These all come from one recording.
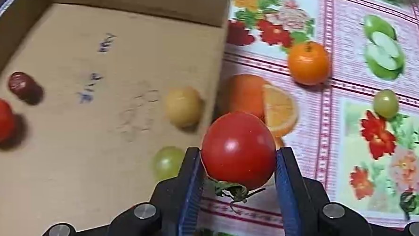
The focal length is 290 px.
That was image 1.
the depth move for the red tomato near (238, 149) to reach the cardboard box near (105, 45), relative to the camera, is farther
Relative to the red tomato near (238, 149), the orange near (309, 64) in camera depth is farther.
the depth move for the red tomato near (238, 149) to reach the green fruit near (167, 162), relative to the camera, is farther
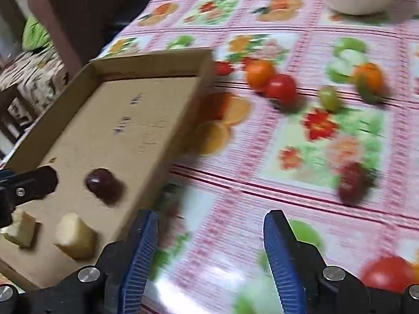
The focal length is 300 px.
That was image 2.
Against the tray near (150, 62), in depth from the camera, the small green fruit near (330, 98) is closer.
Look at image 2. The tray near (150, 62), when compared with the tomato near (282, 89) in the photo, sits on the left.
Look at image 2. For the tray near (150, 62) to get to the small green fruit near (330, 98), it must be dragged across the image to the right.
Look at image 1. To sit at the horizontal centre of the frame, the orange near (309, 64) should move left.
